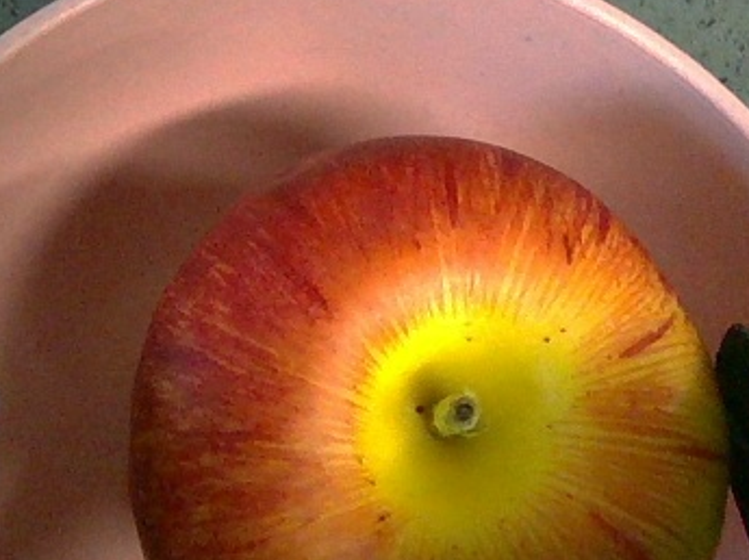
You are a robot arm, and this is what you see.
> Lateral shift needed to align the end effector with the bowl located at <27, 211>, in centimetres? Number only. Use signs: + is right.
-4.1
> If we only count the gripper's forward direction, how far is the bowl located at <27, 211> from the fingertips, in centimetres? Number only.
2.6
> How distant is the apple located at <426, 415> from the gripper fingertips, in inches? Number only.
0.7
